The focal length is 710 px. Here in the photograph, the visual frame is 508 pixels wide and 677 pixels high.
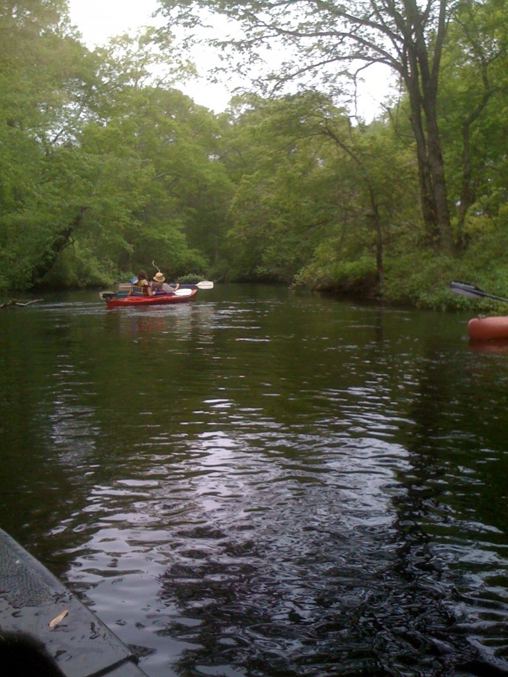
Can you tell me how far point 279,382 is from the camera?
1048 centimetres

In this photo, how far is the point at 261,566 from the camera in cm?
430

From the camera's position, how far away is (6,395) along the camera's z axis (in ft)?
31.3

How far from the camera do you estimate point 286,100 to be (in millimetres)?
26422

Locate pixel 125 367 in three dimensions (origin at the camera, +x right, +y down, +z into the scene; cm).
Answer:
(-214, 49, 1183)

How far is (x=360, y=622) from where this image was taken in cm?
364

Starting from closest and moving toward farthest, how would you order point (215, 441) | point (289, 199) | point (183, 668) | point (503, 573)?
point (183, 668)
point (503, 573)
point (215, 441)
point (289, 199)

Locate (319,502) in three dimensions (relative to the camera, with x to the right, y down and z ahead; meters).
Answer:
(0.50, 1.24, 5.41)

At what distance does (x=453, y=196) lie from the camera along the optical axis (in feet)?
102

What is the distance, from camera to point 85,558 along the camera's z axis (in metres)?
4.42

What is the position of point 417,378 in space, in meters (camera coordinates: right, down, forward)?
(2.47, 0.61, 10.77)

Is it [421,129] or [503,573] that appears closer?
[503,573]

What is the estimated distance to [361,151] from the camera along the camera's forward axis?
2838 centimetres

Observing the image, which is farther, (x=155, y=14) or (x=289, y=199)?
(x=289, y=199)

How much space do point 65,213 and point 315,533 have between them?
3237 cm

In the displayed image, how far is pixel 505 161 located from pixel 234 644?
2759 centimetres

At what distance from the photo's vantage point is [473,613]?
3.73 meters

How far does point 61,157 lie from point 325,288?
14.3 m

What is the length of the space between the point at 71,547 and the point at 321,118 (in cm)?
2495

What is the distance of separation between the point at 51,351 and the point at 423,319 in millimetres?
10752

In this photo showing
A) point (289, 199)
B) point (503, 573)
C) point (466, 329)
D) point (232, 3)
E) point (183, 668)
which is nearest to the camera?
point (183, 668)

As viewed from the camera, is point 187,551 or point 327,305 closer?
point 187,551

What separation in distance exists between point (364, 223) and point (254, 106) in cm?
665
